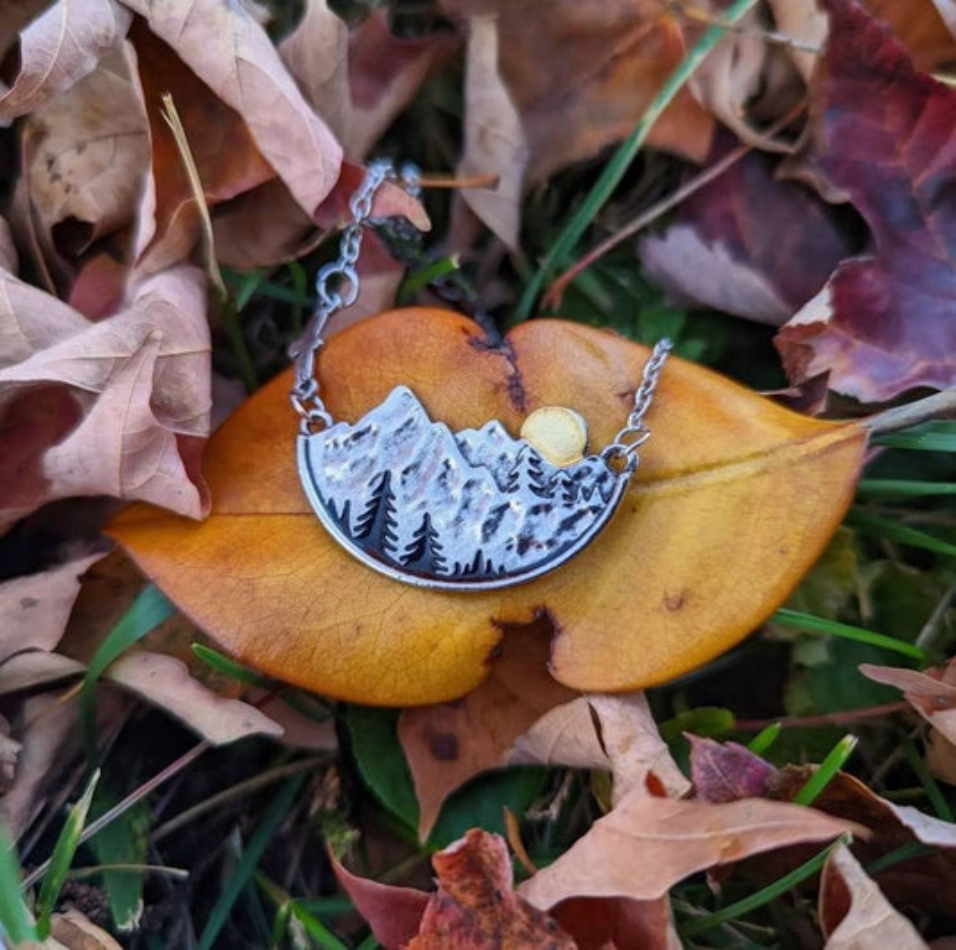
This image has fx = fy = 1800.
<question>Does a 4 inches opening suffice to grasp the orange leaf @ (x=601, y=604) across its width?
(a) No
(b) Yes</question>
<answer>b</answer>
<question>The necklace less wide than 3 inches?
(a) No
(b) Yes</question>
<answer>b</answer>
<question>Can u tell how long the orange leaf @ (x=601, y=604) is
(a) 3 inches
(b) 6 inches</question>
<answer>a</answer>
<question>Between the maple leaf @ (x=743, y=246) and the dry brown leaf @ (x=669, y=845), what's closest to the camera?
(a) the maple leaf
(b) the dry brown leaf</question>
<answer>b</answer>
